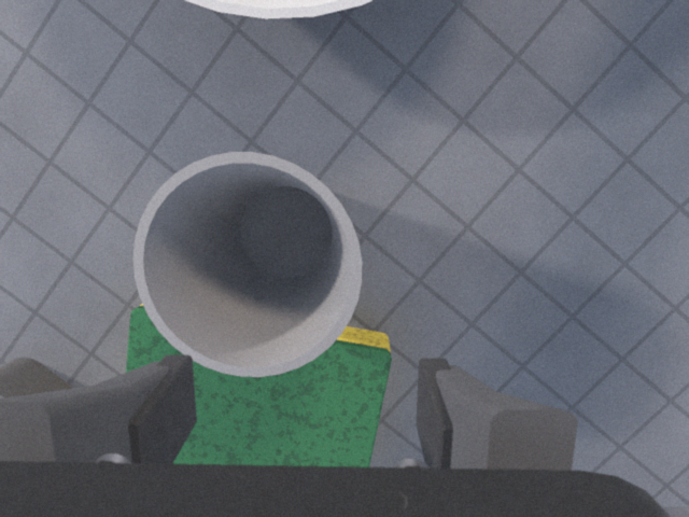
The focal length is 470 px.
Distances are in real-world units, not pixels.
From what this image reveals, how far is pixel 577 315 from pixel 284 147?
0.152 m

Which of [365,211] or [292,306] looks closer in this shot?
[292,306]

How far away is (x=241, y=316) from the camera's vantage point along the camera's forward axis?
0.169 metres

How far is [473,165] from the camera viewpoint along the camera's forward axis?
20.1 centimetres

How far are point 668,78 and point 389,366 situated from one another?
0.165 metres

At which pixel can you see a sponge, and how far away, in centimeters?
(283,406), 20.0 centimeters

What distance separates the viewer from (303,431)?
20.2cm

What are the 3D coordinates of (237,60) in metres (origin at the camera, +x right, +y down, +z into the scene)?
(-0.045, -0.083, 0.196)

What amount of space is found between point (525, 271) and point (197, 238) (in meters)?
0.142

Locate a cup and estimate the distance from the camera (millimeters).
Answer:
(248, 264), 204 millimeters

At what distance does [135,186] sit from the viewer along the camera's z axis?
0.683 feet

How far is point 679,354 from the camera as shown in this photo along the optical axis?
21.5 centimetres

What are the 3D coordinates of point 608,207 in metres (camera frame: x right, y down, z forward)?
(0.115, -0.022, 0.203)

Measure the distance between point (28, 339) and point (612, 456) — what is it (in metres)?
0.289

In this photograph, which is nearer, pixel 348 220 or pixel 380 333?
pixel 348 220

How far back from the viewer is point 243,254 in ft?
0.673

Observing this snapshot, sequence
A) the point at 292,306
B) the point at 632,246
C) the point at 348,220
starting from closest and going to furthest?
the point at 348,220, the point at 292,306, the point at 632,246

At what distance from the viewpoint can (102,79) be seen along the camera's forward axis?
0.654ft

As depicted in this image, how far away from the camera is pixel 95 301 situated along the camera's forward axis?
0.721 ft
